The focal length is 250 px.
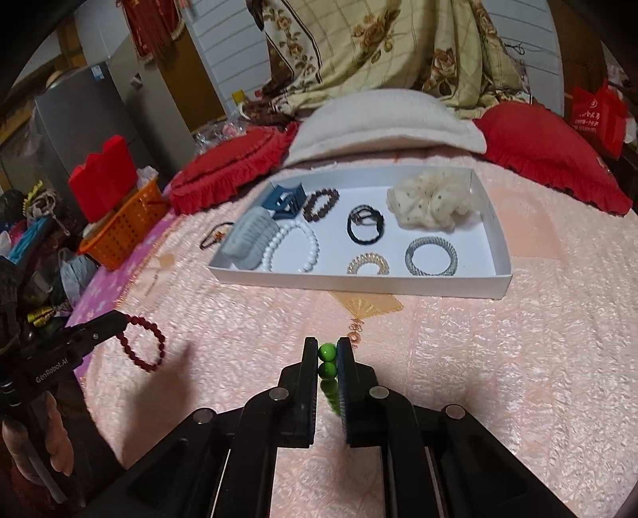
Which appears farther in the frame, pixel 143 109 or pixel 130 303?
pixel 143 109

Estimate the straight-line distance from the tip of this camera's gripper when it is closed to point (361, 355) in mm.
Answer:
81

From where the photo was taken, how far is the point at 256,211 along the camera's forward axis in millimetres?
307

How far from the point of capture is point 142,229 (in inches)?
21.82

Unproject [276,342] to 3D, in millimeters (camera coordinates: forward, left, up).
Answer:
(230, 43, -57)

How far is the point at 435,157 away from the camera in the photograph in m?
0.370

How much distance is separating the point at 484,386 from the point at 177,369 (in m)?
0.309

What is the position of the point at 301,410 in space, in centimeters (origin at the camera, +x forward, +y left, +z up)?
(7.5, 0.7, -4.3)

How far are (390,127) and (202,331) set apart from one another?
1.441 ft

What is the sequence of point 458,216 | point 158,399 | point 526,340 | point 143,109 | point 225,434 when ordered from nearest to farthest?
point 225,434 < point 526,340 < point 158,399 < point 458,216 < point 143,109

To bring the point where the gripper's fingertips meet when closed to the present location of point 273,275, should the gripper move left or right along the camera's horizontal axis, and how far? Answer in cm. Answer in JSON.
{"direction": "left", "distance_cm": 5.1}

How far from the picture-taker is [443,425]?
0.201 feet

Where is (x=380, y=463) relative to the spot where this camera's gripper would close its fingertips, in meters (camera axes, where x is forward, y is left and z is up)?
(0.008, -0.041, -0.092)

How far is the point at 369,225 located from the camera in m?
0.296

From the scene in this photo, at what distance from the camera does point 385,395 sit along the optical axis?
7.5 centimetres

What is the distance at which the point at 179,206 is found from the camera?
0.544 m

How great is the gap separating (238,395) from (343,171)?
338mm

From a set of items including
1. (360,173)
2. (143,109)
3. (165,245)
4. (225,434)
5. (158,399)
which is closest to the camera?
(225,434)

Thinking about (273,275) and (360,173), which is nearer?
(273,275)

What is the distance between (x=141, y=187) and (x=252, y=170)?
1.261 ft

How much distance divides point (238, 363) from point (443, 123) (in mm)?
476

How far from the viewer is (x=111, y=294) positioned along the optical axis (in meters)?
0.427

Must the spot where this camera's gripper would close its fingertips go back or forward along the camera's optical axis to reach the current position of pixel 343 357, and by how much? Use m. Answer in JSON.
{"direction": "back", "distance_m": 0.027}

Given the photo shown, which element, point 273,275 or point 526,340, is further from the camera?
point 273,275

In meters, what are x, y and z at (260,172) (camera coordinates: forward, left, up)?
(0.432, 0.118, 0.215)

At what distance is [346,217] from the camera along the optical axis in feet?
1.054

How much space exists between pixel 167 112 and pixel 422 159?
5.481ft
